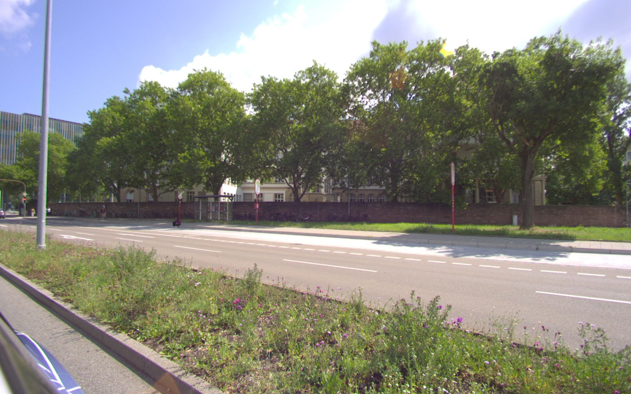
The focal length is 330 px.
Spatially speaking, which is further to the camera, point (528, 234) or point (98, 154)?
point (98, 154)

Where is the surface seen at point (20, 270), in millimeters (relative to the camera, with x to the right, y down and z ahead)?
(-6545, 1575, 7257)

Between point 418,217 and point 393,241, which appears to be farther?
point 418,217

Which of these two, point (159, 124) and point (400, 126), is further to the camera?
point (159, 124)

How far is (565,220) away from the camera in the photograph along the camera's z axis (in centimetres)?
3500

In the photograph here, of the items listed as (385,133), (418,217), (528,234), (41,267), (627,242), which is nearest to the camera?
(41,267)

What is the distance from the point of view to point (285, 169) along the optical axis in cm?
3899

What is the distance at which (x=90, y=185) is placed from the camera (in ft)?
153

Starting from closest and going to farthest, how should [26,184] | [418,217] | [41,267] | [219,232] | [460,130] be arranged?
1. [41,267]
2. [219,232]
3. [418,217]
4. [460,130]
5. [26,184]

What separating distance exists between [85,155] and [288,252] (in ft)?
157

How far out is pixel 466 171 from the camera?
128ft

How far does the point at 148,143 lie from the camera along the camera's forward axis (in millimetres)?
36368

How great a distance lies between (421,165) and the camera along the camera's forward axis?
1307 inches

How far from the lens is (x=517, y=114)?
17737 millimetres

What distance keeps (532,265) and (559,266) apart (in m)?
0.64

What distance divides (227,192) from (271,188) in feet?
42.6

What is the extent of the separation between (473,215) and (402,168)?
9447 mm

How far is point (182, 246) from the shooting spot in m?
13.4

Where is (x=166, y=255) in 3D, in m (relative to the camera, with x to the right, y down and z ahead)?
(-4.58, 1.75, 10.15)

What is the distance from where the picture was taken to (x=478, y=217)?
35.4 m

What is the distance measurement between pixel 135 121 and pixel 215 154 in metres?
10.5

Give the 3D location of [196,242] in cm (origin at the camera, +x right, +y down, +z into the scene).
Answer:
(-580, 214, 1599)

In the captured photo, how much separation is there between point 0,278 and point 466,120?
42.8 metres
